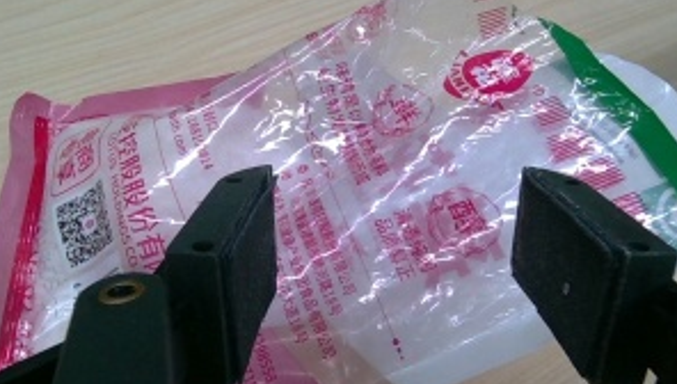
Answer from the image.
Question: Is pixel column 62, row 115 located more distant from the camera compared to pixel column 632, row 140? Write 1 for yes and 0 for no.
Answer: 1

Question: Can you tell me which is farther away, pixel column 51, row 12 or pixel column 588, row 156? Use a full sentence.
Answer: Comparing how far pixel column 51, row 12 and pixel column 588, row 156 are from the camera, the farther is pixel column 51, row 12.

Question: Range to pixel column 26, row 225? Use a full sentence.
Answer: The camera sees pixel column 26, row 225 at a depth of 17 cm.

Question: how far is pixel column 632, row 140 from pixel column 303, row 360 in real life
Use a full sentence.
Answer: Between pixel column 303, row 360 and pixel column 632, row 140, the distance is 11 cm.

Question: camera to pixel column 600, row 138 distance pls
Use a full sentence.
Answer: Pixel column 600, row 138 has a depth from the camera of 14 cm.

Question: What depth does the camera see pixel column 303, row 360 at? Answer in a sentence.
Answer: The distance from the camera to pixel column 303, row 360 comes out to 12 cm.

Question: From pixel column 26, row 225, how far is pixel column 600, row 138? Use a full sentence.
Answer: In the real scene, pixel column 26, row 225 and pixel column 600, row 138 are separated by 18 cm, point to point.

